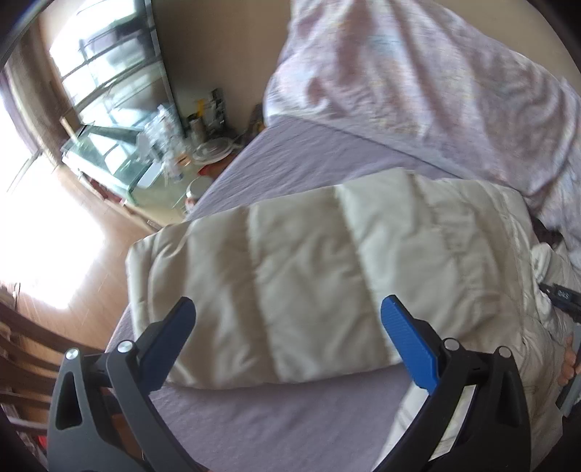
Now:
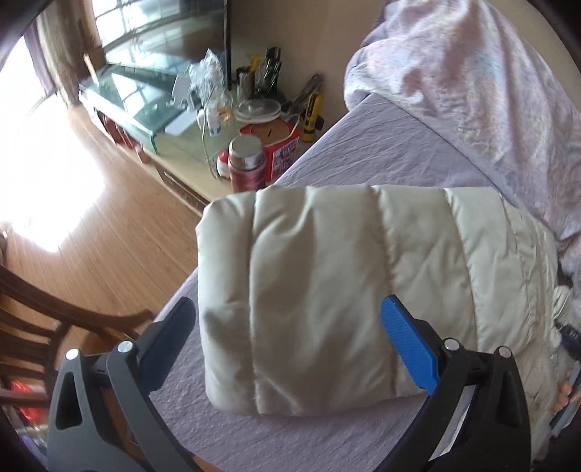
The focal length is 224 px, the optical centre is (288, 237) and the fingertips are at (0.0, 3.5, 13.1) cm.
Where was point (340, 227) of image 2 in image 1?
[206, 244]
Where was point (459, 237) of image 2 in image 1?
[346, 228]
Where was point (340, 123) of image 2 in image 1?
[240, 156]
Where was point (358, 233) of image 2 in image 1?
[220, 246]
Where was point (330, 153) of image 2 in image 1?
[226, 186]
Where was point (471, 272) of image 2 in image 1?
[365, 259]
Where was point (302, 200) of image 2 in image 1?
[185, 230]
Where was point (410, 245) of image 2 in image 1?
[273, 248]
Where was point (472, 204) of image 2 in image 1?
[366, 191]
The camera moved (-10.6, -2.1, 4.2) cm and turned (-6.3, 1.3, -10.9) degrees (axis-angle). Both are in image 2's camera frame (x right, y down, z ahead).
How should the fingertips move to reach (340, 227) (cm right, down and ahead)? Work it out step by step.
In image 1: (206, 244)
Lens distortion: small
With the camera's turn undone = (206, 244) rotated by (6.3, -1.3, 10.9) degrees = (202, 203)
Parallax in x = 202 - 340 = -138 px
Pixels from centre = 202 - 288 = -86 px
Depth = (focal length × move right - pixels from centre × move ahead) / parallax = (224 × (-10.6) - (-86) × 4.2) / (-138) = (-2374.4 - (-361.2)) / (-138) = -2013.2 / (-138) = 14.6 cm
Right of the camera = (x - centre x) × depth / focal length = (340 - 288) × 14.6 / 224 = 3.4 cm
Down from the camera = (y - centre y) × depth / focal length = (227 - 237) × 14.6 / 224 = -0.7 cm
Offset = (right, down, depth) - fingertips = (3.4, -0.7, 14.6) - (0.0, 3.5, 13.1) = (3.4, -4.2, 1.5) cm
Between the fingers? no
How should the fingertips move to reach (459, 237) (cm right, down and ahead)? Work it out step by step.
In image 1: (346, 228)
Lens distortion: too large to triangulate
Depth ≈ 16.3 cm
Right of the camera ≈ 15.9 cm
Down from the camera ≈ 0.1 cm
Offset = (right, down, depth) - fingertips = (15.9, 0.1, 16.3) - (0.0, 3.5, 13.1) = (15.9, -3.4, 3.2) cm
Between the fingers? no
